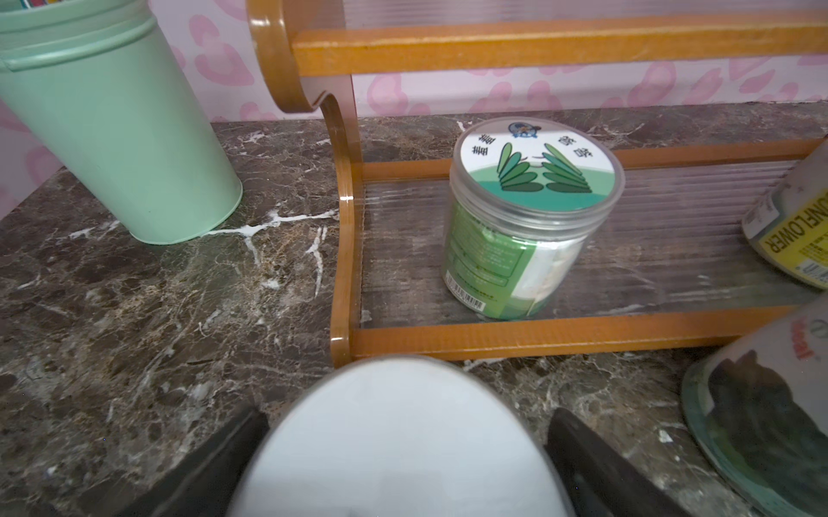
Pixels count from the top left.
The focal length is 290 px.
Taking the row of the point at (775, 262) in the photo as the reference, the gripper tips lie below it.
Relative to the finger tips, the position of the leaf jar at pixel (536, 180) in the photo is higher.
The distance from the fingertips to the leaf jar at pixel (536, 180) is 113 mm.
